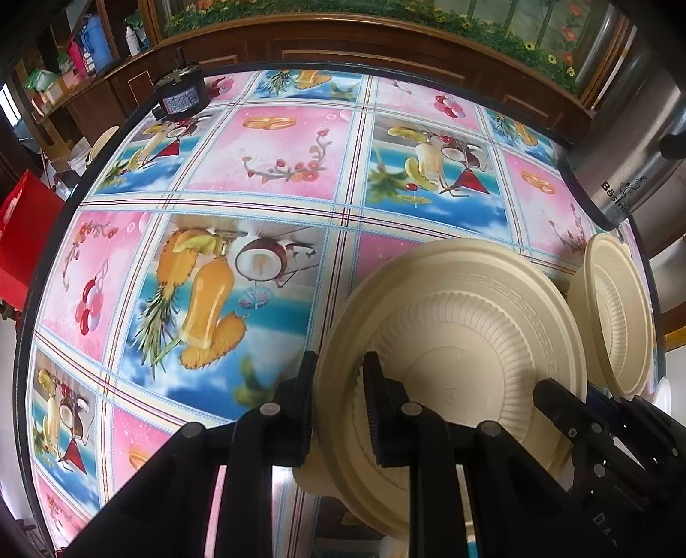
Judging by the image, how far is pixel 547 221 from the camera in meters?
0.195

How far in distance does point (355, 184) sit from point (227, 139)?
13.5cm

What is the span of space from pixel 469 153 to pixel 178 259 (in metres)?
0.272

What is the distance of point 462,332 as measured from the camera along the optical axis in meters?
0.140

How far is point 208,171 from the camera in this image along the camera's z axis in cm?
18.7

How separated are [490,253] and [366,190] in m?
0.103

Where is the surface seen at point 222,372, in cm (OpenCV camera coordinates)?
(-6.7, 4.7, 13.5)

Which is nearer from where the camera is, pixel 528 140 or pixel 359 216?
pixel 359 216

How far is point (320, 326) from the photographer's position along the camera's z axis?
14.8 cm

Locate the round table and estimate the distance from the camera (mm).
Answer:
(266, 180), 184 mm

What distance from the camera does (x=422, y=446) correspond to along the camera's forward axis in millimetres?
61

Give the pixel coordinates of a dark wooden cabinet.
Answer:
[386, 47]

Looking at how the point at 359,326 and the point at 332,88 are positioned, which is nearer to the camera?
the point at 359,326

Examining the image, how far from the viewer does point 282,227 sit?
16.9 centimetres

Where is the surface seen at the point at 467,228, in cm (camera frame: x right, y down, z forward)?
(9.6, -4.6, 18.0)

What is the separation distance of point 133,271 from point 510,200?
0.322 meters

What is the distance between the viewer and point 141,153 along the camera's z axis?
19.9 centimetres

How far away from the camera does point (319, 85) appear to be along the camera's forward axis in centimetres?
24.1

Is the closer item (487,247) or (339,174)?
(487,247)
